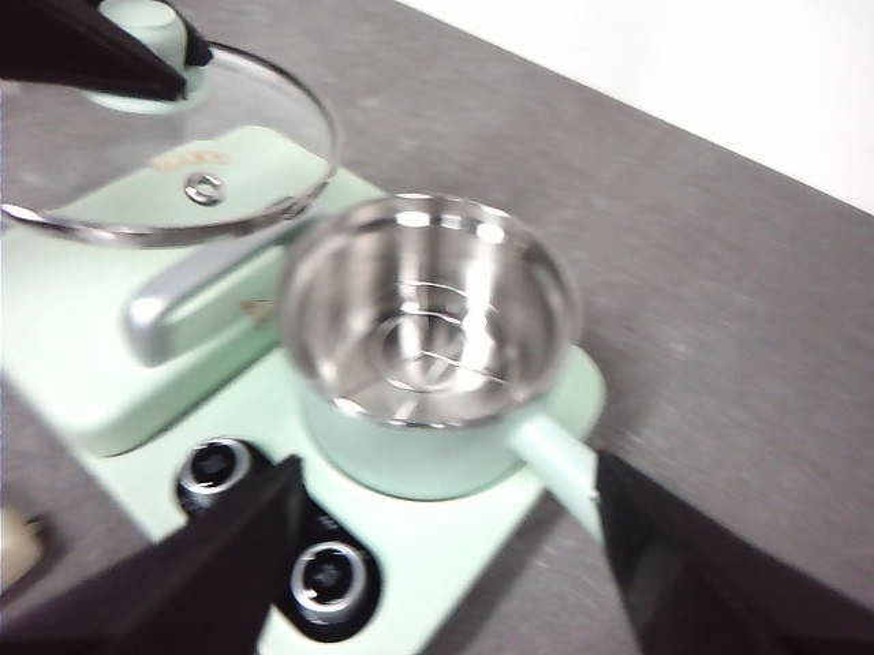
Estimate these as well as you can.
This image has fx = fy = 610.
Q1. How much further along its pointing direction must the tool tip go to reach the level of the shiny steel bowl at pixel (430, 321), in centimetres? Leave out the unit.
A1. 25.1

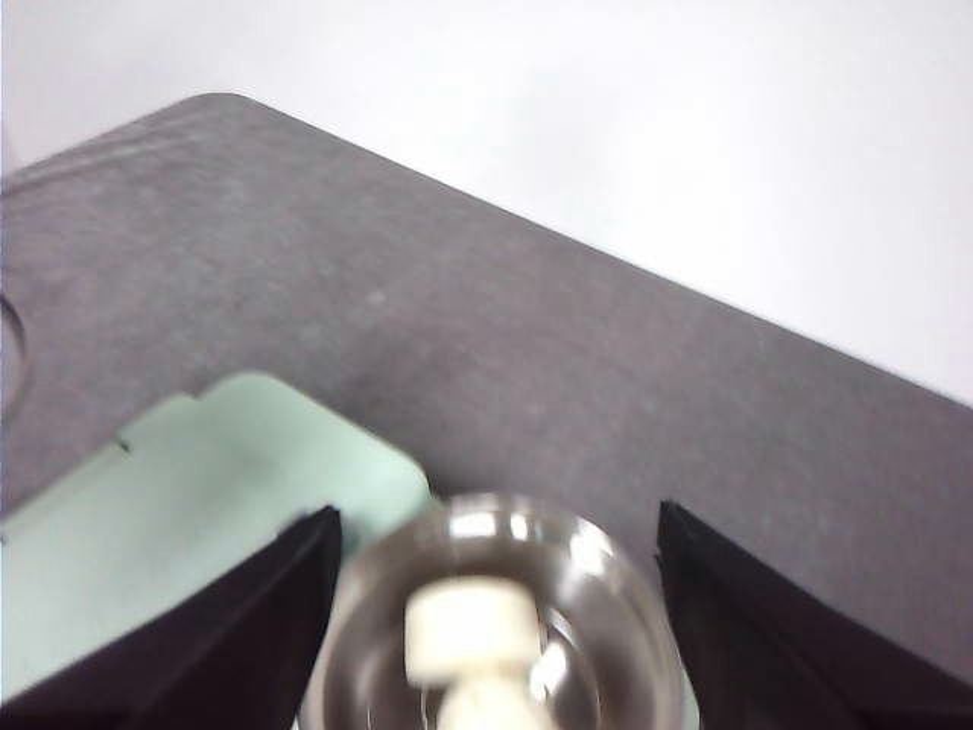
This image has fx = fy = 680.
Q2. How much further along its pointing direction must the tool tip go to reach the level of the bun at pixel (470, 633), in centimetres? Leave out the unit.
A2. 13.2

